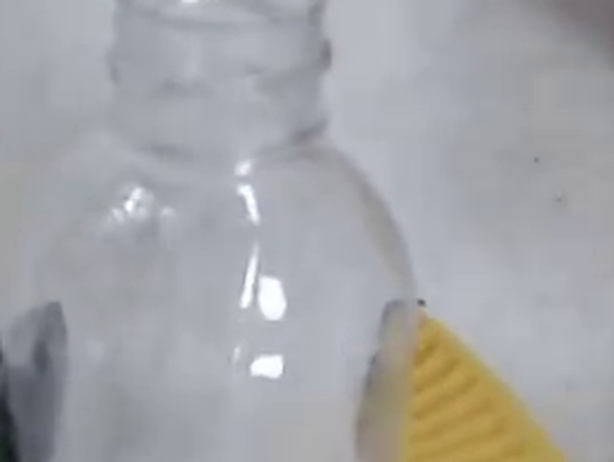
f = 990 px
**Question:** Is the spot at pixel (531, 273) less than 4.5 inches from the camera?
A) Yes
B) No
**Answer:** B) No

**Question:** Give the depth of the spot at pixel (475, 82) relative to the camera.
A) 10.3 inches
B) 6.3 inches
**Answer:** B) 6.3 inches

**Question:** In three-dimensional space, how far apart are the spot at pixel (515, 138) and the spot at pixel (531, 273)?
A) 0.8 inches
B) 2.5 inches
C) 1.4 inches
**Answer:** A) 0.8 inches

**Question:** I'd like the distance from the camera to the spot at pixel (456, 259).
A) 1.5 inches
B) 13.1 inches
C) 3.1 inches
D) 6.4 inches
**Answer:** D) 6.4 inches

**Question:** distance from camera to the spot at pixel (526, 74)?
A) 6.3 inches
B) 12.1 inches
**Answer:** A) 6.3 inches

